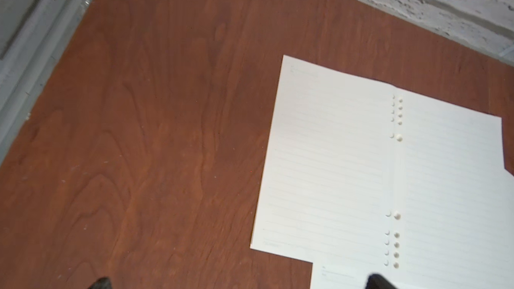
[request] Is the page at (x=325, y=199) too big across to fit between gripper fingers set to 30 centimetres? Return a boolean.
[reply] false
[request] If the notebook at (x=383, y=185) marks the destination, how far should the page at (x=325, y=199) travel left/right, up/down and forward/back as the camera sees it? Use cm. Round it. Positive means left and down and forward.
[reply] (-7, -1, 1)
